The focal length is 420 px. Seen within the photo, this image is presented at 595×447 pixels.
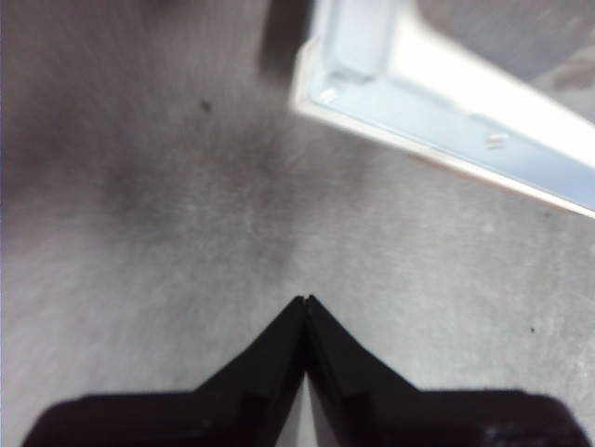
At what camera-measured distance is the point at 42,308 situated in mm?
130

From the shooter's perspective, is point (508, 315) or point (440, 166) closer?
point (440, 166)

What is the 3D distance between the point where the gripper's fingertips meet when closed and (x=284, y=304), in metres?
0.049

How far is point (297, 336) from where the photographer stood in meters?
0.103

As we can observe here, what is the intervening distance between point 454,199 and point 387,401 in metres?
0.175

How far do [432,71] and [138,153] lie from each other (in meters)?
0.101

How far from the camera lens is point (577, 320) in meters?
0.290

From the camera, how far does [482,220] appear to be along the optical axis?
22.8 cm

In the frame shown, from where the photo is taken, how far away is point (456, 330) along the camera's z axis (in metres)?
0.227

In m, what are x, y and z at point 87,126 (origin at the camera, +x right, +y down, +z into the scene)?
(-0.067, -0.030, 0.130)

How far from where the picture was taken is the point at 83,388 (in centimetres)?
13.8

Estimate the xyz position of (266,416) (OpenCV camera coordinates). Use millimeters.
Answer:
(-7, 33, 72)

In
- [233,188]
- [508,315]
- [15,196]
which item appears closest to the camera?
[15,196]

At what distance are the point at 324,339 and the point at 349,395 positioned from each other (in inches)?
1.15

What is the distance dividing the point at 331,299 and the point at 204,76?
4.02 inches

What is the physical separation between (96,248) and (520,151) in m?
0.158

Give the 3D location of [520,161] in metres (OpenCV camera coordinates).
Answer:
(0.085, -0.025, 0.167)

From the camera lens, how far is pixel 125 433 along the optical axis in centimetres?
5.2

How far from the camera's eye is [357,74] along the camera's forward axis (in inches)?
5.05

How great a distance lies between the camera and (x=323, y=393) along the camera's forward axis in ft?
0.307

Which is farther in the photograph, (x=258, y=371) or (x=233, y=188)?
(x=233, y=188)

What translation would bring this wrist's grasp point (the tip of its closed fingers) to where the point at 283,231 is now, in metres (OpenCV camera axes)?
(-0.010, -0.027, 0.045)

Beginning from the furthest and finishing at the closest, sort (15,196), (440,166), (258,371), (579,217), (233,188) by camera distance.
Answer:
(579,217)
(440,166)
(233,188)
(15,196)
(258,371)

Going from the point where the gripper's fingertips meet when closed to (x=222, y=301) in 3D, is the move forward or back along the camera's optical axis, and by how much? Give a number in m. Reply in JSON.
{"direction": "forward", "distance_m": 0.035}

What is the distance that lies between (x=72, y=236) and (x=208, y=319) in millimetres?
54

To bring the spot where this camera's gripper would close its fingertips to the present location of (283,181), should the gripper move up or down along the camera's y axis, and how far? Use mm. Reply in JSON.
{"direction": "up", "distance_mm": 47}
